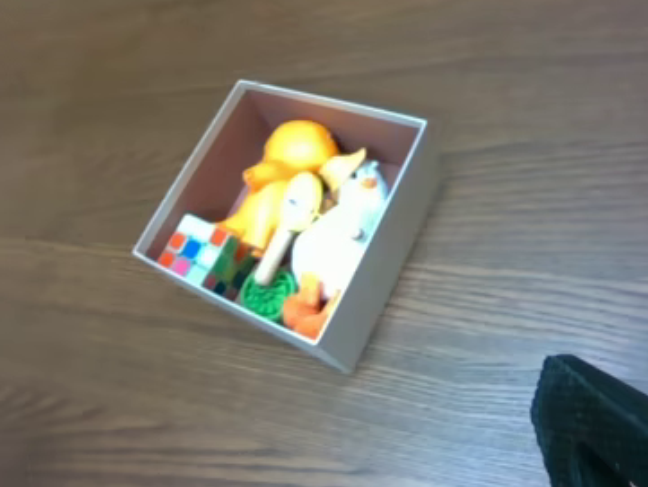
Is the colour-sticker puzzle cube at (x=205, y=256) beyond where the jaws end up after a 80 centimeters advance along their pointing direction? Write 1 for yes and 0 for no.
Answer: 0
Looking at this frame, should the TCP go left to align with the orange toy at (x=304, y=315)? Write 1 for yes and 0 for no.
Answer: 0
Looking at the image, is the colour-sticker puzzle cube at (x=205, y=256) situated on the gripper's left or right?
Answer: left
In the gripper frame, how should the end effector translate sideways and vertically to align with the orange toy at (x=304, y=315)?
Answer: right: 0.041 meters and down: 0.222 meters
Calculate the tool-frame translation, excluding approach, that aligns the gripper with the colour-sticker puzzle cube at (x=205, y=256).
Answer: left: 0.041 meters and down: 0.204 meters
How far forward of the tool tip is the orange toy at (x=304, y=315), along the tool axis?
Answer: ~0.304 meters
